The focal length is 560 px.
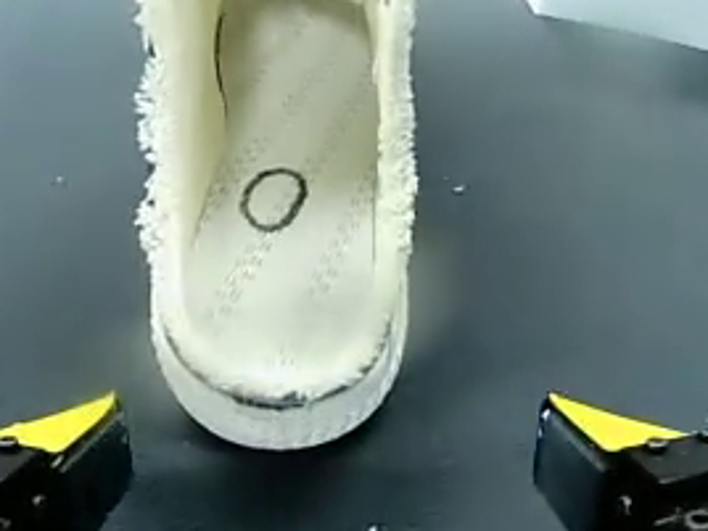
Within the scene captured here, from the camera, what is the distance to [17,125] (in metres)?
0.220

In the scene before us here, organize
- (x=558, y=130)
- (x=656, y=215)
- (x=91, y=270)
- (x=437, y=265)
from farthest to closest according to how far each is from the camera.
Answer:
(x=558, y=130), (x=656, y=215), (x=437, y=265), (x=91, y=270)

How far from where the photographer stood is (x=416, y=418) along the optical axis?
0.565 ft

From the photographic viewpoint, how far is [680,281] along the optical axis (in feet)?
0.727

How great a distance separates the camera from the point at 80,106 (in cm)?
23.1

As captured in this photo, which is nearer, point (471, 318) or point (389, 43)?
point (389, 43)

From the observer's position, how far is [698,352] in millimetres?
200

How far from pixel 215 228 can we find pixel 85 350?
61 mm

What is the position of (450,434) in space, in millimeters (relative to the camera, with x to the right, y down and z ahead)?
(31, 54, 170)

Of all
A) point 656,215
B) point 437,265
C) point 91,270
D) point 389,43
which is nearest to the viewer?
point 389,43

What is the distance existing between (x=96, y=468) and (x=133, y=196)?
136 mm

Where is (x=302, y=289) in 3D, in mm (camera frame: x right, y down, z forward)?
(-17, 8, 179)

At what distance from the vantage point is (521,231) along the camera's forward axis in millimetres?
225

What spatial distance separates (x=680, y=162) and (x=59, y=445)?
1.031 feet

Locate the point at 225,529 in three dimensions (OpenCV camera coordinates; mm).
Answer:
(-36, 76, 143)

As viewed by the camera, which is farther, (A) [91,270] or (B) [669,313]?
(B) [669,313]

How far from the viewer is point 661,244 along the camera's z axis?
0.233m

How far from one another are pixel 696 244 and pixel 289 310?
0.655 feet

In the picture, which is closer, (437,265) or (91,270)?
(91,270)

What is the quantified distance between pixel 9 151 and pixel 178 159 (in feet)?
0.409

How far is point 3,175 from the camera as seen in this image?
0.202 meters

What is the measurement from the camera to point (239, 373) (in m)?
0.123

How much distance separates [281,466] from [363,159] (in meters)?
0.123
